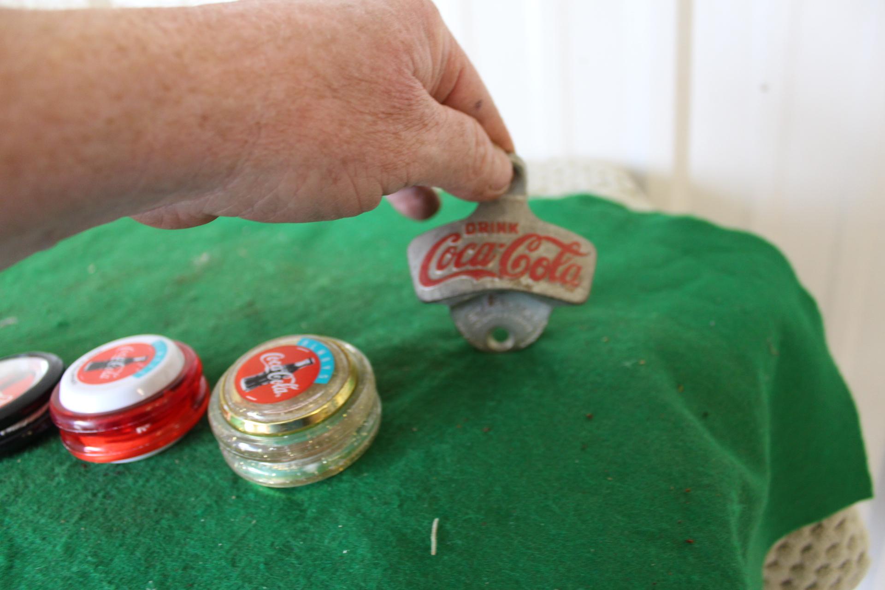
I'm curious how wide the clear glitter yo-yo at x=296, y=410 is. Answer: 2.2 inches
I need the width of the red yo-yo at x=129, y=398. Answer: 2.1 inches
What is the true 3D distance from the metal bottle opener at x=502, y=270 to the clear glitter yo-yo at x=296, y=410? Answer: 3.7 inches
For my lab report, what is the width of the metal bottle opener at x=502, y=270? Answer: 2.8 inches
